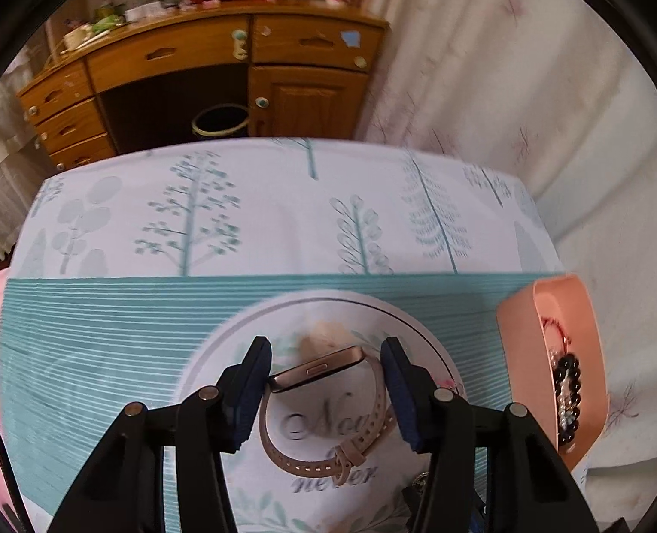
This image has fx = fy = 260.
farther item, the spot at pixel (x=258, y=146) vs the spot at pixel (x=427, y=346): The spot at pixel (x=258, y=146).
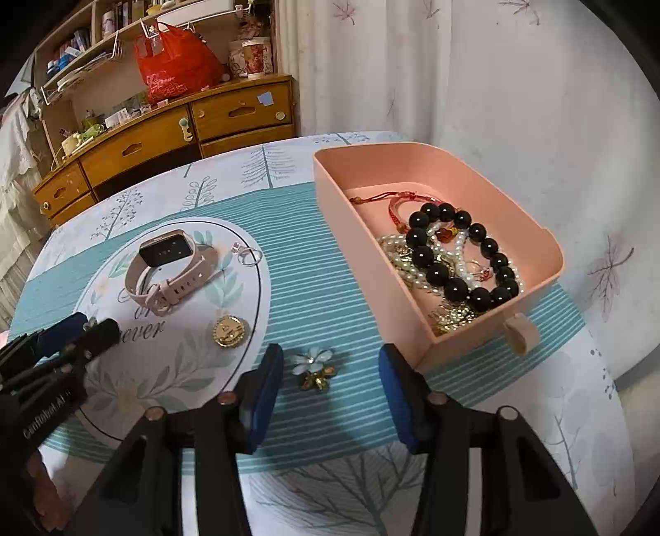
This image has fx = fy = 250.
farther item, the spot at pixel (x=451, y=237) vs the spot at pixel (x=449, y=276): The spot at pixel (x=451, y=237).
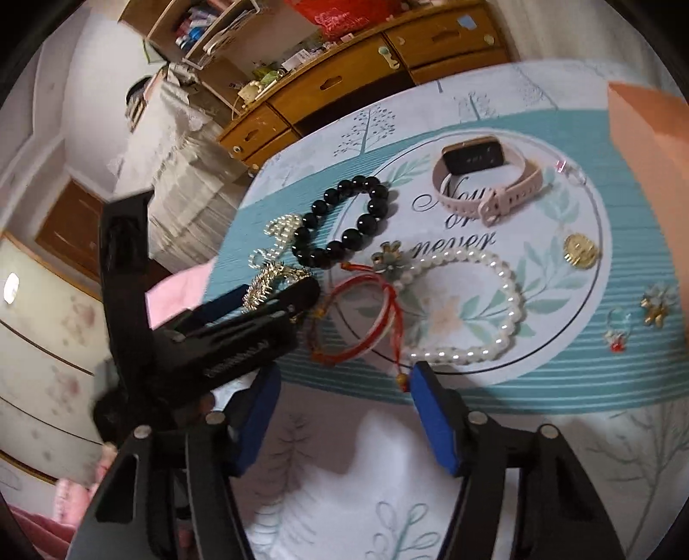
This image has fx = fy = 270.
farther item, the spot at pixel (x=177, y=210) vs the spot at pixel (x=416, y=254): The spot at pixel (x=177, y=210).
